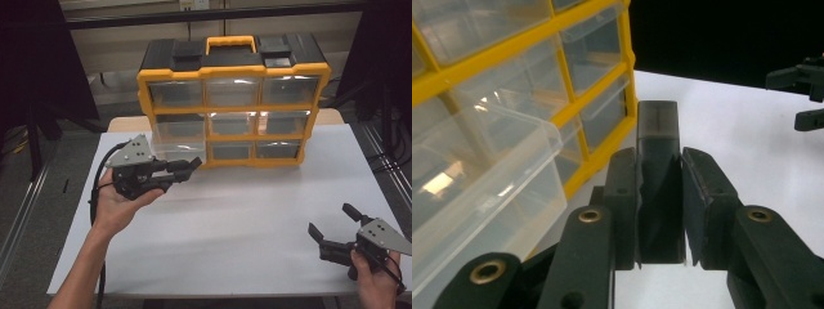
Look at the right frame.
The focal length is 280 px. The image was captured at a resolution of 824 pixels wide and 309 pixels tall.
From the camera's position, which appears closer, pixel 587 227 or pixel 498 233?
pixel 587 227

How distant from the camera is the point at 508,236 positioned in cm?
18.4

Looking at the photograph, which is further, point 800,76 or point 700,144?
point 700,144

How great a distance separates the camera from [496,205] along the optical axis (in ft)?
0.473

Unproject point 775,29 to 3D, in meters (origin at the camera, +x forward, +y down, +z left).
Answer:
(0.793, -0.366, -0.464)

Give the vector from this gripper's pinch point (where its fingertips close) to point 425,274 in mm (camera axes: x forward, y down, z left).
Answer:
(10, 44, 97)

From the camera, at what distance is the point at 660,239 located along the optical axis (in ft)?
0.287

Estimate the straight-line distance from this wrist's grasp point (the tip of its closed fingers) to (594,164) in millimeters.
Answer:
286

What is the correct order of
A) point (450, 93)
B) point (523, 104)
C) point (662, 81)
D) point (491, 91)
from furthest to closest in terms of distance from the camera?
point (662, 81), point (523, 104), point (491, 91), point (450, 93)

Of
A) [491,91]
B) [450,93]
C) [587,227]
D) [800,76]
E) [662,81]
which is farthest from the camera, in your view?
[662,81]

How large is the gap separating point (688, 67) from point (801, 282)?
0.994 meters

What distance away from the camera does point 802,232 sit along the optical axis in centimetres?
30.8

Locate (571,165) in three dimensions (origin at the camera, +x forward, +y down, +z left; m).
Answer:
(0.370, 0.014, 0.061)

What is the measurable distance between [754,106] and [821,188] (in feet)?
0.652

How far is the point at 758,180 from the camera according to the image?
1.217 ft

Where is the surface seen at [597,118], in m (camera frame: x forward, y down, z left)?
(0.395, -0.050, 0.027)

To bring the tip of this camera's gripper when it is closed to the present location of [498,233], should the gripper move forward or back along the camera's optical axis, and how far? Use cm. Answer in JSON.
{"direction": "forward", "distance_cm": 6.5}

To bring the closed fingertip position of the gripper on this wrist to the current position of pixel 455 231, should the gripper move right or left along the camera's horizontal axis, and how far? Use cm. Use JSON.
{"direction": "left", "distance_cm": 8.9}

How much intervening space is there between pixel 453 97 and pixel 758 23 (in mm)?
873

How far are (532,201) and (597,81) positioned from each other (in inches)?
8.45

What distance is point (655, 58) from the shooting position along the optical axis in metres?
0.999

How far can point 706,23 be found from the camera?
86.3 cm

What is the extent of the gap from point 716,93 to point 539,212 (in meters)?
0.451

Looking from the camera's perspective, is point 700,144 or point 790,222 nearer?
point 790,222

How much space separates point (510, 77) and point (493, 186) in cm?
13.4

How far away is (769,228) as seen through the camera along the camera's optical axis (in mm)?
63

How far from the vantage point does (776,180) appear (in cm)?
36.7
